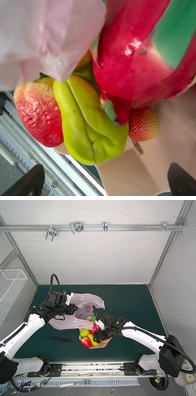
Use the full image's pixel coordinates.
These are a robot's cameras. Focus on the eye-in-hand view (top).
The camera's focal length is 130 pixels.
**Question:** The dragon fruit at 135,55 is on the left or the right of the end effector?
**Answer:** Right, I think.

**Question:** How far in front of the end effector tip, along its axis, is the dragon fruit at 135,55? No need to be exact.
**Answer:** Estimated 2 centimetres.

